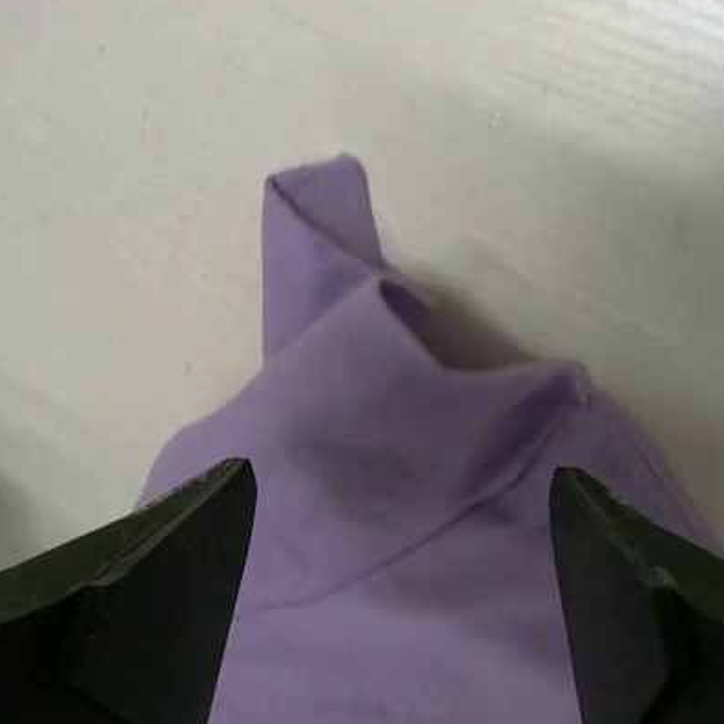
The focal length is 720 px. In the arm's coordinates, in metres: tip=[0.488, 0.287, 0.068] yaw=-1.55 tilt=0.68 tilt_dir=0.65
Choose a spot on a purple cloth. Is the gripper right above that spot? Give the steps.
Purple cloth: at (396, 690)
Spot straight below the gripper: (477, 414)
Offset right in the picture ≈ -0.032 m
Offset up in the picture ≈ -0.112 m
Picture right, in the arm's axes = (cos(yaw), sin(yaw)) = (cos(-1.55), sin(-1.55)) = (0.021, -1.000)
Picture up, in the arm's axes = (-sin(yaw), cos(yaw)) = (1.000, 0.021)
Move = offset right × picture right + offset up × picture up = -0.032 × (0.021, -1.000) + (-0.112) × (1.000, 0.021) = (-0.113, 0.030) m
Goal = tip + move = (0.488, 0.287) + (-0.113, 0.030) = (0.375, 0.317) m
Distance to move = √((-0.113)² + 0.030²) = 0.117 m
Lined up (within 0.02 m)? 0.117 ≥ 0.02, so no
